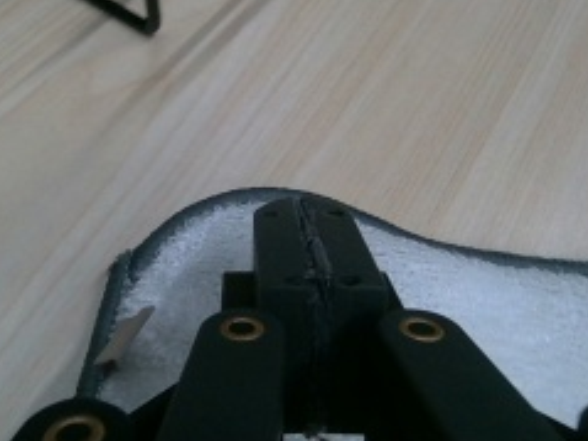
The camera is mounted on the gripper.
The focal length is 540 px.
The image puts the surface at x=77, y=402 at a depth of 2.3 inches.
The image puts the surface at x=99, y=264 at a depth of 5.0 inches.
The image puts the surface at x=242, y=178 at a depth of 5.7 inches.
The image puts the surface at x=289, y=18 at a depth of 6.8 inches.
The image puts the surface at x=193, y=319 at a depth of 4.2 inches.
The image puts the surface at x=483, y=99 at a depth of 6.7 inches.
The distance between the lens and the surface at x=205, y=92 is 6.1 inches.
